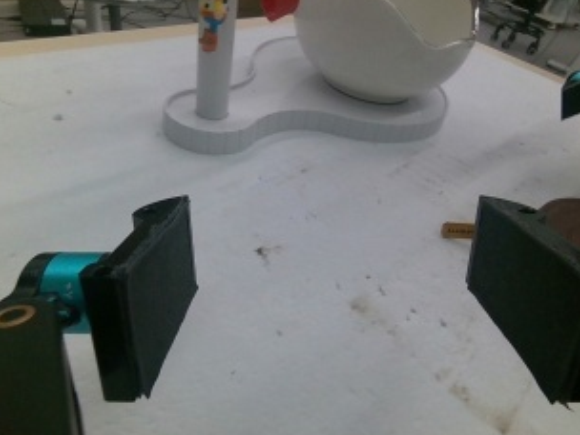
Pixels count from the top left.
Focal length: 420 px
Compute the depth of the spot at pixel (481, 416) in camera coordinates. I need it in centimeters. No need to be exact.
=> 15
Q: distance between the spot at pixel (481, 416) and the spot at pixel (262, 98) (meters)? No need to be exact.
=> 0.23
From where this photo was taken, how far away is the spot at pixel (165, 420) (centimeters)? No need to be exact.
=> 13
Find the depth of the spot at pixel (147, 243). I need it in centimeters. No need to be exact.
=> 8
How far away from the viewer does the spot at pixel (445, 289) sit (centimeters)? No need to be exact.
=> 20
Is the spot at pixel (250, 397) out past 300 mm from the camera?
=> Nope
